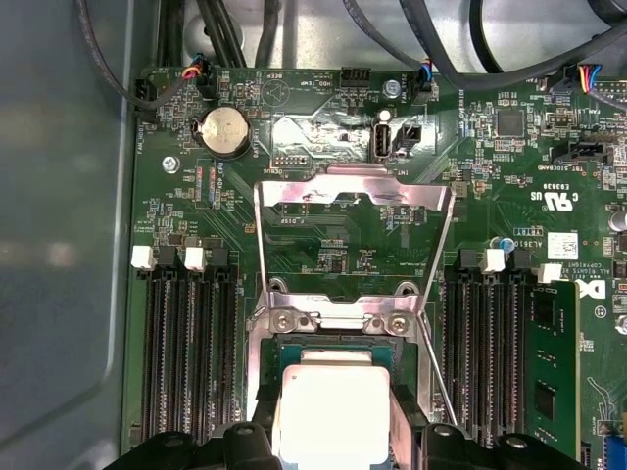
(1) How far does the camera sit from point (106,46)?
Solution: 0.147 meters
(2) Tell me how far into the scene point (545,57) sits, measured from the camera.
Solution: 0.183 meters
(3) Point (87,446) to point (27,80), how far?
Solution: 0.127 meters
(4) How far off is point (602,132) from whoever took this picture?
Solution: 0.166 meters
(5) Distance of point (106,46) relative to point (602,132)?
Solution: 0.207 meters
